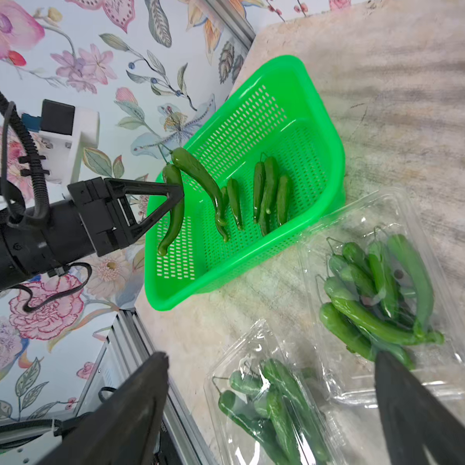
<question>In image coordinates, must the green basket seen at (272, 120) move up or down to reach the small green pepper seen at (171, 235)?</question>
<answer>Down.</answer>
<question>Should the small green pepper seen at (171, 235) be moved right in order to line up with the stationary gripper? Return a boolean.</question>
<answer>True</answer>
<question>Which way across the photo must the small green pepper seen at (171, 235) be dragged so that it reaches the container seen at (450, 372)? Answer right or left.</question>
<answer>Right.</answer>
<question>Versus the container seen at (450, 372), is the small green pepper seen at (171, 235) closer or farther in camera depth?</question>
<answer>Farther.</answer>
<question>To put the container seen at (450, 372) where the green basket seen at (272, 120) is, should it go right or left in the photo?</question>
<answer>Left.</answer>
